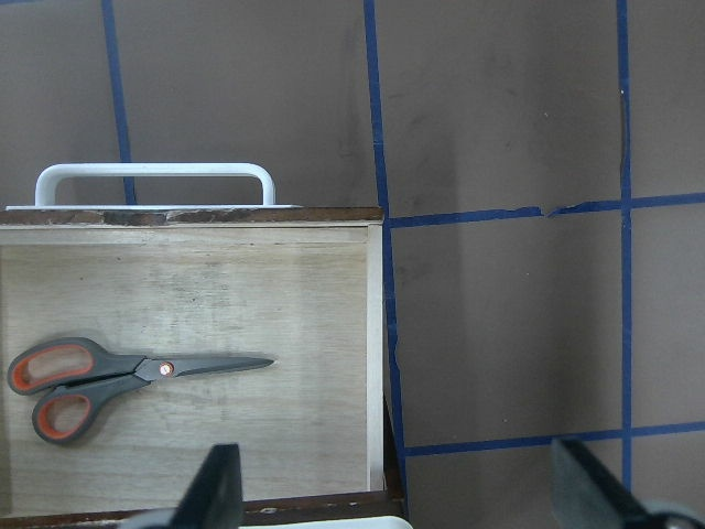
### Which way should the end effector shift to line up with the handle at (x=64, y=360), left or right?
Left.

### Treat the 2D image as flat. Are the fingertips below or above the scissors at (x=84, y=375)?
Below.

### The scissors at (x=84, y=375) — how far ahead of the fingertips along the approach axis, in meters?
0.220m.

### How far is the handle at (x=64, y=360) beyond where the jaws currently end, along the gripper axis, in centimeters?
22.6cm.

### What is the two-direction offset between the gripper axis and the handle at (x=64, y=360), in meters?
Left by 0.234m and down by 0.036m.

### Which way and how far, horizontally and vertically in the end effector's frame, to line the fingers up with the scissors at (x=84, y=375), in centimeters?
Left by 21.6cm and down by 4.5cm.

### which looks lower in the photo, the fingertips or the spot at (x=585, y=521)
The spot at (x=585, y=521).

